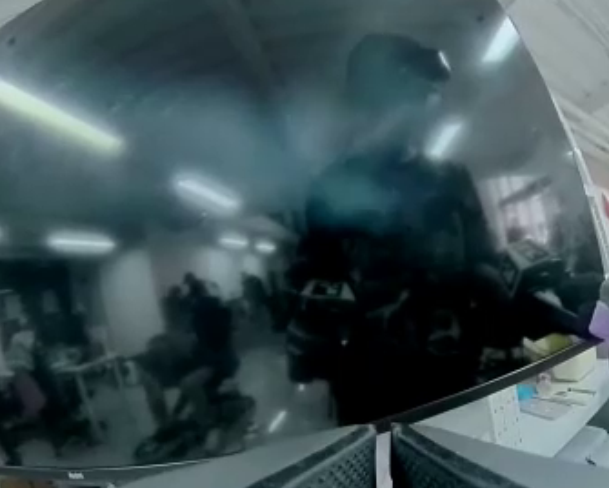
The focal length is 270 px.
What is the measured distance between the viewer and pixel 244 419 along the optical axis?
16.3 centimetres

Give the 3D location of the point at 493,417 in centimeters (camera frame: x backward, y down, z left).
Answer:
(-44.5, 40.0, -41.9)

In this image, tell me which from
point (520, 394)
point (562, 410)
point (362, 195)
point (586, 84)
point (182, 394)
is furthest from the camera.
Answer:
point (586, 84)

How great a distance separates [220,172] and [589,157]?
12.032 feet

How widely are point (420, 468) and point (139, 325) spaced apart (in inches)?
7.45

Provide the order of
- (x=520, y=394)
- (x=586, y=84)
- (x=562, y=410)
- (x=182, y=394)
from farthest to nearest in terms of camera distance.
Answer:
(x=586, y=84)
(x=520, y=394)
(x=562, y=410)
(x=182, y=394)

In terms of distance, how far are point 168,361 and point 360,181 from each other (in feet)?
0.62

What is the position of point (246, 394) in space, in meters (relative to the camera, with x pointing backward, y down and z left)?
(-0.168, 0.096, 0.043)

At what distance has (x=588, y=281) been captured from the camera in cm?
21.3

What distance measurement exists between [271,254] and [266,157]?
73mm

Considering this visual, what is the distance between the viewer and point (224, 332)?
0.18 m

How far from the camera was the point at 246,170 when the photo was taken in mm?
205

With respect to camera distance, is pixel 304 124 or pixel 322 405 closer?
pixel 322 405

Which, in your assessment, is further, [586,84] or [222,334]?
[586,84]

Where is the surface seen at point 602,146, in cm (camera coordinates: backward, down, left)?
(-186.2, -128.8, -312.5)

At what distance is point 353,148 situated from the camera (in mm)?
220

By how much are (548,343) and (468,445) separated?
0.24 m

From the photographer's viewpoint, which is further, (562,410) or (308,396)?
(562,410)

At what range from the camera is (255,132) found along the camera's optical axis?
213 mm

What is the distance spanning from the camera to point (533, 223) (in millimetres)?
225

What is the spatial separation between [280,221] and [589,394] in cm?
111.9

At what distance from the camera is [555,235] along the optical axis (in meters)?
0.22

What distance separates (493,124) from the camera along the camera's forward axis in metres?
0.25
